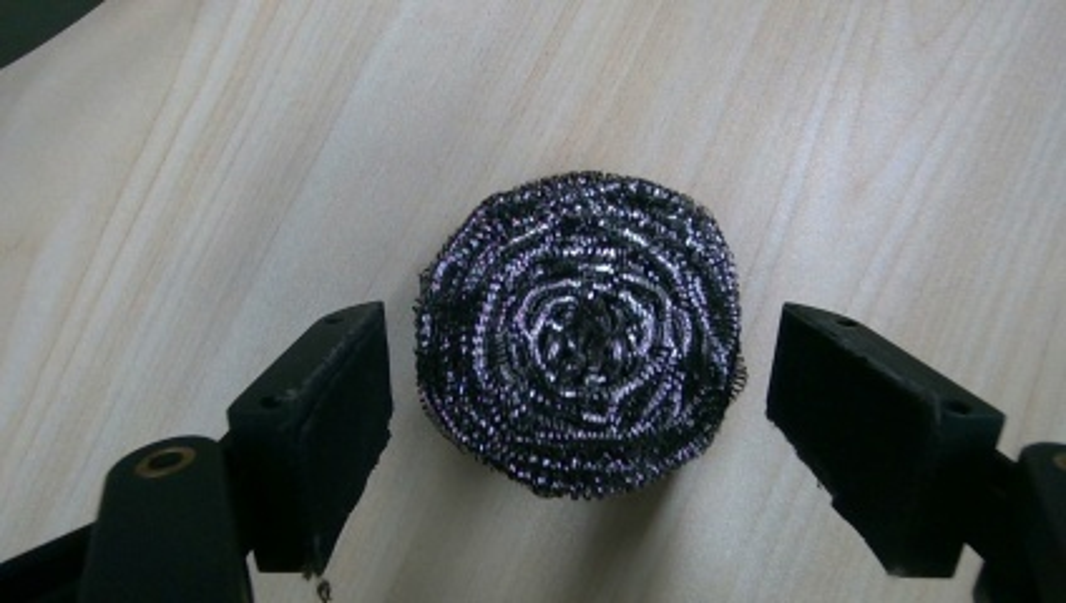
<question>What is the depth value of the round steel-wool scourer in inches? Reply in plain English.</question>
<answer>The camera is 3.5 inches from the round steel-wool scourer.</answer>
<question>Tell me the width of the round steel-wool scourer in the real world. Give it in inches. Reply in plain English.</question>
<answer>Looks like 2.1 inches.</answer>
